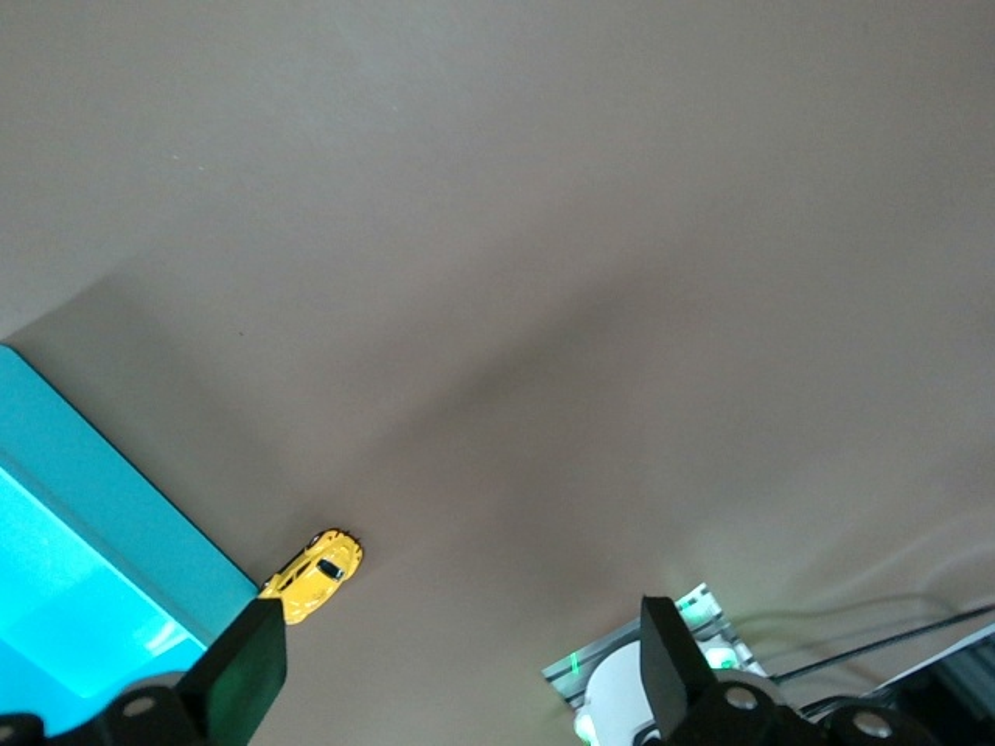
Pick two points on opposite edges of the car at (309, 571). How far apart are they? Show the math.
Actual size ≈ 4.6 cm
Endpoints: (297, 557), (331, 595)
Apparent size = √((331 − 297)² + (595 − 557)²) = 51 px
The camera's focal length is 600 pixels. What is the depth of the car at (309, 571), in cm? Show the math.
Depth = focal length × actual size / apparent size = 600 × 4.6 / 51 = 54.1 cm
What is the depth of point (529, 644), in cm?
62.2
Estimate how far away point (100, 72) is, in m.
0.404
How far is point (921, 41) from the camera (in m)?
0.443
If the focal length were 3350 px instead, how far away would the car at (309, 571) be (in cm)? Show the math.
Depth = focal length × actual size / apparent size = 3350 × 4.6 / 51 = 302.2 cm
